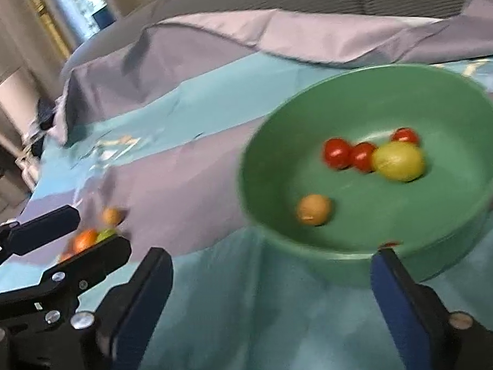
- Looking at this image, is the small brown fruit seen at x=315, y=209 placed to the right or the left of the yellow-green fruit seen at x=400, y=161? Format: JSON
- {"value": "left"}
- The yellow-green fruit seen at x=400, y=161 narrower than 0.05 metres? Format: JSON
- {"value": true}
